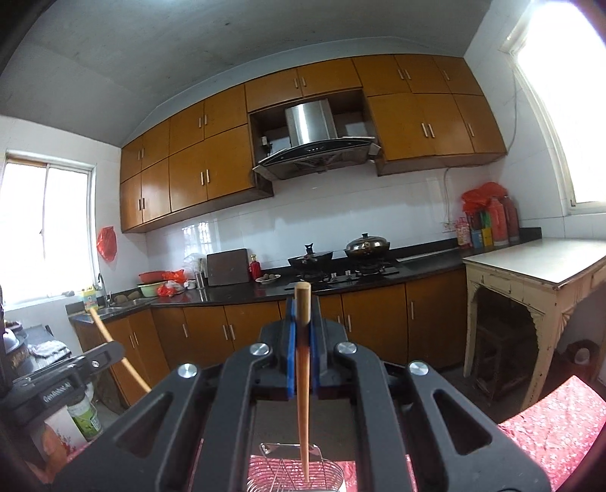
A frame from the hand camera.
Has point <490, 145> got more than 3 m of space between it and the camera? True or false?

false

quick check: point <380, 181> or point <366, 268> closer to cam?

Closer: point <366, 268>

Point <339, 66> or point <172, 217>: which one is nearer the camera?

Should be point <339, 66>.

